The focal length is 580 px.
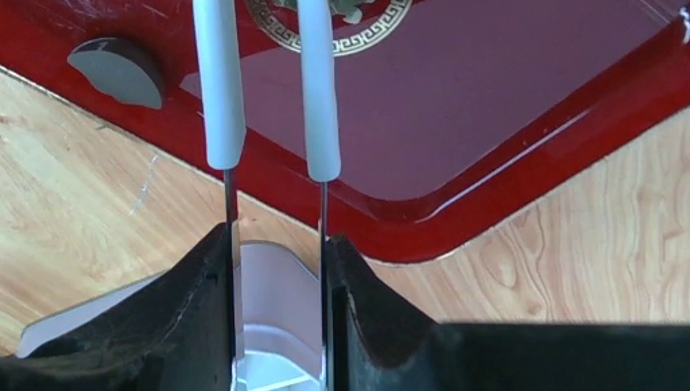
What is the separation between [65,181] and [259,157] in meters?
0.086

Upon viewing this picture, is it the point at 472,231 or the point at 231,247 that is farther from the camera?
the point at 472,231

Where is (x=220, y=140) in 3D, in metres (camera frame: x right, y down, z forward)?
(-0.027, -0.012, 0.123)

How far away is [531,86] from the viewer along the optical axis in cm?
21.9

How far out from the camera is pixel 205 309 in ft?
0.327

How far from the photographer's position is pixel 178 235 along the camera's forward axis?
0.271 meters

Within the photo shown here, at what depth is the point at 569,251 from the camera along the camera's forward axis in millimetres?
300

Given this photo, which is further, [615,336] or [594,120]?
[594,120]

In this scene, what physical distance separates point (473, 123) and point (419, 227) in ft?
0.188

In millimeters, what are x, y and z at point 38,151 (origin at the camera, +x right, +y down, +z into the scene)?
(-125, -18, 227)

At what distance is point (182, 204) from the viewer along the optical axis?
10.05 inches

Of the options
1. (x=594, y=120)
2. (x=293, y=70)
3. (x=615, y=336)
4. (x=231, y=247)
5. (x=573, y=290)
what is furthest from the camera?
(x=573, y=290)

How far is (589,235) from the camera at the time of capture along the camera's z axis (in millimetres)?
290

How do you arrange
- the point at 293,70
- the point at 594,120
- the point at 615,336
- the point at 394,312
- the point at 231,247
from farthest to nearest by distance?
the point at 594,120 → the point at 293,70 → the point at 231,247 → the point at 394,312 → the point at 615,336

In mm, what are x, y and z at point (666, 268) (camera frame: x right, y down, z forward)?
(168, 38, 317)

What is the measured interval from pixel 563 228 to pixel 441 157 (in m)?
0.084

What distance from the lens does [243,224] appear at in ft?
0.881

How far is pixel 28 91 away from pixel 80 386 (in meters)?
0.193

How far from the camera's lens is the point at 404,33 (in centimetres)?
19.7

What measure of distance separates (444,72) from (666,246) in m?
0.170

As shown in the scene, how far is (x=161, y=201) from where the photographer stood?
0.253 m

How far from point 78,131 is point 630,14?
205mm

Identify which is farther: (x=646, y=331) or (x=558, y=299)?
(x=558, y=299)
